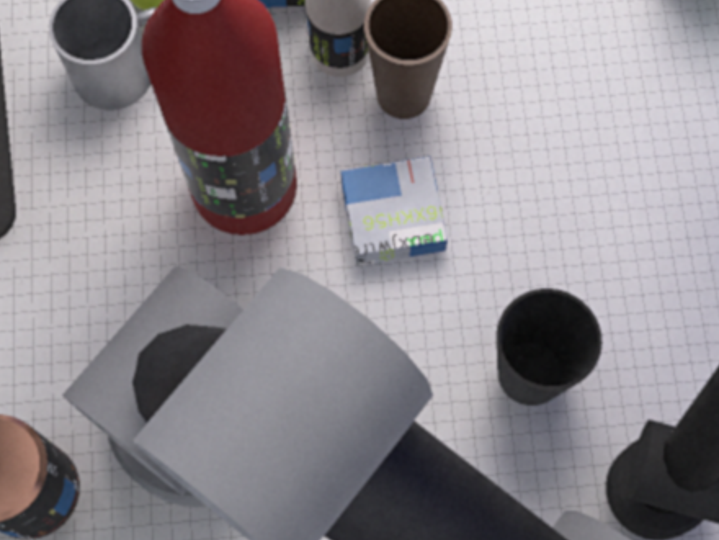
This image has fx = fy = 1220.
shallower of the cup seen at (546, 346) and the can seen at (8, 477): the can
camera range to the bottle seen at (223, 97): 77cm
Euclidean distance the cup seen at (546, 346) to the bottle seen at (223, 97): 34cm
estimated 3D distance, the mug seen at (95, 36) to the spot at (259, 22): 32cm
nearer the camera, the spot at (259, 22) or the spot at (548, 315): the spot at (259, 22)
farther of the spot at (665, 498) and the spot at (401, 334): the spot at (401, 334)
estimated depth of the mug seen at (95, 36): 104cm
